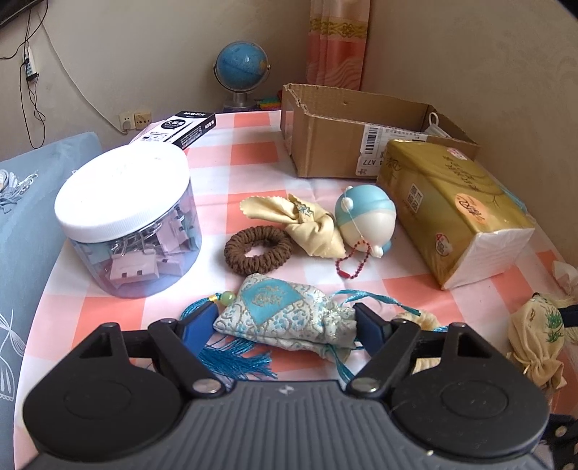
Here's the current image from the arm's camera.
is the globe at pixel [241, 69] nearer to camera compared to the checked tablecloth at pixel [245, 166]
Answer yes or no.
No

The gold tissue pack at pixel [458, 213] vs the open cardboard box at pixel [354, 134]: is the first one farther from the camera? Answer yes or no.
No

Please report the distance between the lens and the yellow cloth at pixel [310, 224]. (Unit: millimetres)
186 millimetres

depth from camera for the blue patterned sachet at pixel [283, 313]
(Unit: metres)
0.134 metres

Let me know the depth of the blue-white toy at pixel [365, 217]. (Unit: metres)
0.178 metres

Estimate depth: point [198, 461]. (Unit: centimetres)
3.6 centimetres

